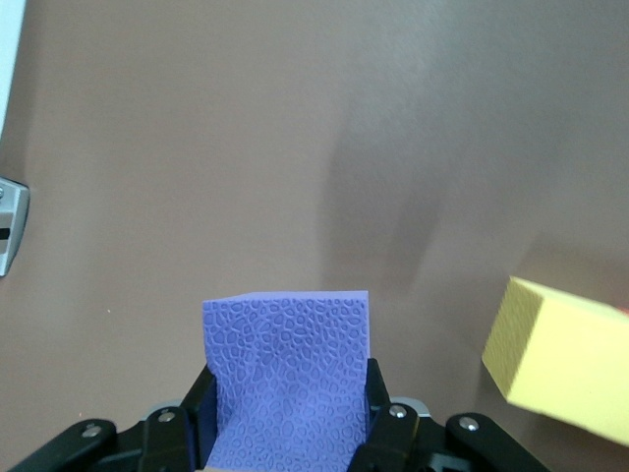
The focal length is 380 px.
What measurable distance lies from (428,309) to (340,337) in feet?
0.497

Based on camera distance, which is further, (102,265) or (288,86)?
(102,265)

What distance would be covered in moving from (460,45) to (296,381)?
23.3 cm

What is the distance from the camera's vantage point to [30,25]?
1.009 feet

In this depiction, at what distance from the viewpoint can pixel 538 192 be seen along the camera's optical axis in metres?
0.245

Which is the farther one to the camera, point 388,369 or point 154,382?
point 154,382

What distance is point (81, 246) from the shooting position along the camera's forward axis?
31.6 centimetres

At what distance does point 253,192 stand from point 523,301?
19.3 cm

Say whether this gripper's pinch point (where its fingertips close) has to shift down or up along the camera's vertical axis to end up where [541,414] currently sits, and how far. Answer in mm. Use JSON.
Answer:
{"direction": "down", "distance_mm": 60}

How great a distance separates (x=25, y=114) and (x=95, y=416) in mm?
264

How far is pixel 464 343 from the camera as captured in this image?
0.861ft

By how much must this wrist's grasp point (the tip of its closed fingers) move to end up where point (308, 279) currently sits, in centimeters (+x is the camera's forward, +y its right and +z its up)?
(11.6, 0.4, 2.9)

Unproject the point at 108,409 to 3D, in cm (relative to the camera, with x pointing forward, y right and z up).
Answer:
(32.4, -17.9, -14.8)

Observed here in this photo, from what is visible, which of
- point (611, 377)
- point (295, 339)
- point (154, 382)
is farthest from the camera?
point (154, 382)

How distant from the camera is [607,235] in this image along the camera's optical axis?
23.9 centimetres

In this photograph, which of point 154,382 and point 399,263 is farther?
point 154,382

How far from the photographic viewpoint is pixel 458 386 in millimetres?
265

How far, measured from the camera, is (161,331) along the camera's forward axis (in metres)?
0.307

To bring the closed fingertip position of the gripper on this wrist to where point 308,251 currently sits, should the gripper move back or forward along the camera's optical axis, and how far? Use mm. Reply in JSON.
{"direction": "forward", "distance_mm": 115}

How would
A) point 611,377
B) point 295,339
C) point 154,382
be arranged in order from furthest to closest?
1. point 154,382
2. point 611,377
3. point 295,339

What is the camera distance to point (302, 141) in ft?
0.894

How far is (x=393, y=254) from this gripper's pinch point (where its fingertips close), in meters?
0.131

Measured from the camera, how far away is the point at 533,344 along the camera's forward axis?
19.7cm

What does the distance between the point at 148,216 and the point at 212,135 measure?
0.274 ft

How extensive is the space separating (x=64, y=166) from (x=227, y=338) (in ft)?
0.883

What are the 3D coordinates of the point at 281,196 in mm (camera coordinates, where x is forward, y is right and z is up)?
(279, -26, 30)

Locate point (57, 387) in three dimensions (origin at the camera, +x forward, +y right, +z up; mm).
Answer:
(332, -229, -133)
